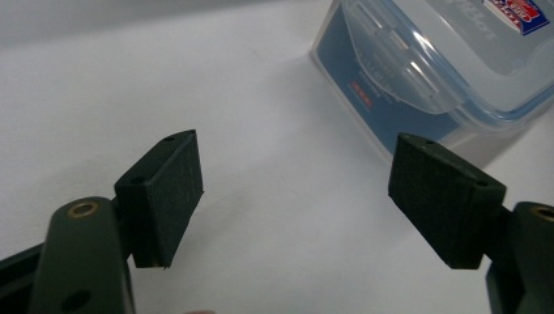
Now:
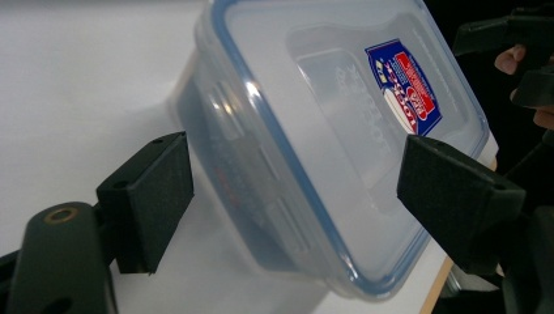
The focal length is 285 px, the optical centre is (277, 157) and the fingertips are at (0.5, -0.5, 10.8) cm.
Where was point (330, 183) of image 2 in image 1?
[448, 50]
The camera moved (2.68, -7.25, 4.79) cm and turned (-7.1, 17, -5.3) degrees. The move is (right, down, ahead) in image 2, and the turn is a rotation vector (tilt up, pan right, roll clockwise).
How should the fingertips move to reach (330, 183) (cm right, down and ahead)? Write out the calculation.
In image 1: (448, 50)
Lens distortion: small
Without the rotation = (448, 50) rotated by (7.1, -17, 5.3) degrees = (363, 36)
Disparity in y = 36 - 183 = -147 px
Pixels from centre = 36 - 157 = -121 px
Depth = (focal length × move down - pixels from centre × move ahead) / disparity = (285 × (-7.25) - (-121) × 4.79) / (-147) = (-2066.25 - (-579.59)) / (-147) = -1486.66 / (-147) = 10.1 cm
Right of the camera = (x - centre x) × depth / focal length = (330 - 277) × 10.1 / 285 = 1.9 cm
Down from the camera = (y - centre y) × depth / focal length = (183 - 157) × 10.1 / 285 = 0.9 cm
Offset = (right, down, depth) - fingertips = (1.9, 0.9, 10.1) - (0.5, -0.5, 10.8) = (1.4, 1.4, -0.7) cm
Between the fingers? maybe
